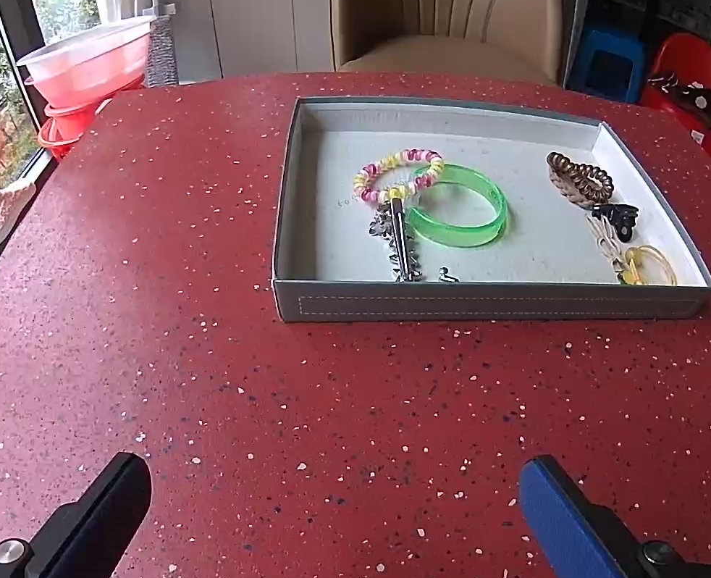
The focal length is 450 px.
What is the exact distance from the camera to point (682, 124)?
47.6 centimetres

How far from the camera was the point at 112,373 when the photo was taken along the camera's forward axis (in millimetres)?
217

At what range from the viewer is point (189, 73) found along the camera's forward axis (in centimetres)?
145.1

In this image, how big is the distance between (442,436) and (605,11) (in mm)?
1989

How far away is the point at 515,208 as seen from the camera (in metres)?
0.306

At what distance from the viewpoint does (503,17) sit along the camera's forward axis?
0.840 m

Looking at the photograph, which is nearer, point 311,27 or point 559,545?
point 559,545

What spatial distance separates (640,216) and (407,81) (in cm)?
28.1

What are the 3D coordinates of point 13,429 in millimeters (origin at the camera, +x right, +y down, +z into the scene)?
(-193, 75, 188)

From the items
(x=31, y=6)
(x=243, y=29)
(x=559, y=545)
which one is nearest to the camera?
(x=559, y=545)

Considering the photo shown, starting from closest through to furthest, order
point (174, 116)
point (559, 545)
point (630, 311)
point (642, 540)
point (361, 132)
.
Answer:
point (559, 545)
point (642, 540)
point (630, 311)
point (361, 132)
point (174, 116)

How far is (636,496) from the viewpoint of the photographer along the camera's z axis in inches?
6.95

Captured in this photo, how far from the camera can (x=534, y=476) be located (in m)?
0.094

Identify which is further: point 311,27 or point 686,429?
point 311,27

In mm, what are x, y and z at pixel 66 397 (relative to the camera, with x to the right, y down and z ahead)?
(-160, 57, 205)

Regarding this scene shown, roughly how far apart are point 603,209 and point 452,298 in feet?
0.564

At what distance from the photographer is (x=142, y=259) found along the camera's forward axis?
27.2 centimetres

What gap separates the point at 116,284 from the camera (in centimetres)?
25.9

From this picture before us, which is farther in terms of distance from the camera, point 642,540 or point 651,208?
point 651,208

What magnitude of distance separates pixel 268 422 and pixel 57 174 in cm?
32.6

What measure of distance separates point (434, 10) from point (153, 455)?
1.055 meters

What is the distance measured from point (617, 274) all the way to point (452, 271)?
0.122 metres

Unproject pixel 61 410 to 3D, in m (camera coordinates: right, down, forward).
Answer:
(-0.161, 0.063, 0.199)
